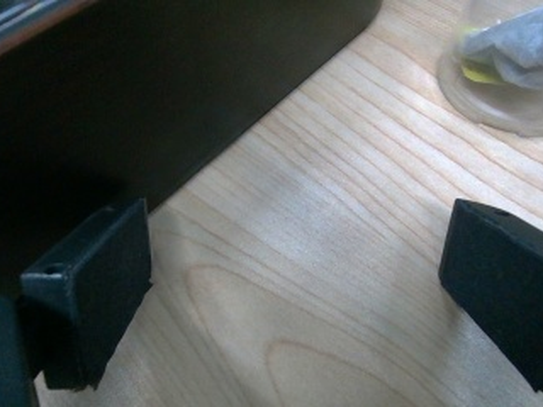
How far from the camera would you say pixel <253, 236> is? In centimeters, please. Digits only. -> 10.7
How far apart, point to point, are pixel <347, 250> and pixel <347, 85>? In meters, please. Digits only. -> 0.063
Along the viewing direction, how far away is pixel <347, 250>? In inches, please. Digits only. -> 4.1
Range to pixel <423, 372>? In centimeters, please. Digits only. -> 9.1
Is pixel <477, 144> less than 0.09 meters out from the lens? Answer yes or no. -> no
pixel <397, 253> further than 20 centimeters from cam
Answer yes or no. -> no
